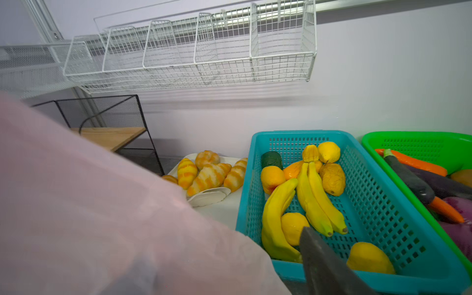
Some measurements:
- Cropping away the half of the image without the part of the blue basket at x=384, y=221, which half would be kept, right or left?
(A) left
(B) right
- B
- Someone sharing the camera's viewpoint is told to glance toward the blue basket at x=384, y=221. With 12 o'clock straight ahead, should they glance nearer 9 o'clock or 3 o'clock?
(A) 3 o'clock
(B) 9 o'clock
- A
